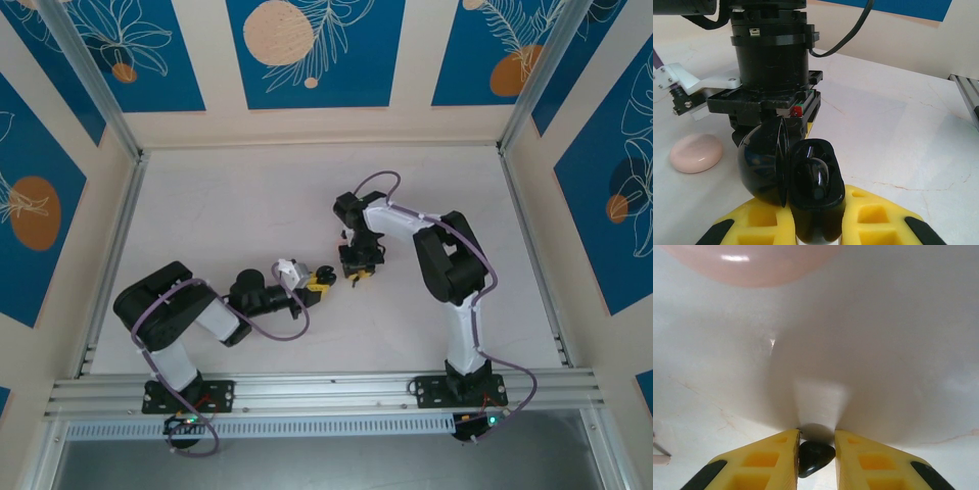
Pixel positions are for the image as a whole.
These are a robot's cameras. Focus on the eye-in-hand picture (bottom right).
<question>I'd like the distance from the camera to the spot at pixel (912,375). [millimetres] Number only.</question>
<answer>67</answer>
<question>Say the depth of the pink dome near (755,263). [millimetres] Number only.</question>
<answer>53</answer>
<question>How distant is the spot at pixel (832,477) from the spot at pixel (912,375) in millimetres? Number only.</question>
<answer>80</answer>
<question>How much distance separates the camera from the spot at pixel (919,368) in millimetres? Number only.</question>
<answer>65</answer>
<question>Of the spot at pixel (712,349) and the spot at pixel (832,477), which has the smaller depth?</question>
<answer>spot at pixel (712,349)</answer>
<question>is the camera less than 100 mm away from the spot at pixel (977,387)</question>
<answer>Yep.</answer>
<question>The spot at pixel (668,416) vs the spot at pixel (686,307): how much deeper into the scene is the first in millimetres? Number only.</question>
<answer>38</answer>
